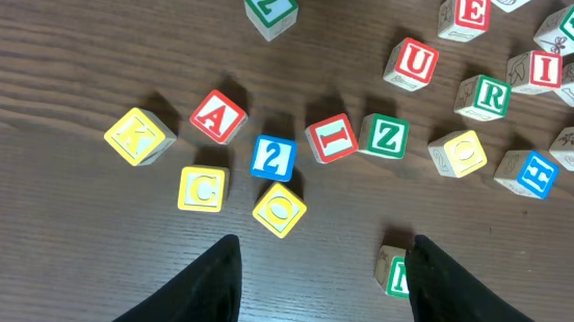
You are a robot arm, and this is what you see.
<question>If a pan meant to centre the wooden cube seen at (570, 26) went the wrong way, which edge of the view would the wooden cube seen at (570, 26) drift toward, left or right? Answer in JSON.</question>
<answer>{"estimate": "right"}</answer>
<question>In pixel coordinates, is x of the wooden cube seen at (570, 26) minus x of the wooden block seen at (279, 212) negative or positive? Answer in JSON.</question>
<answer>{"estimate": "positive"}</answer>
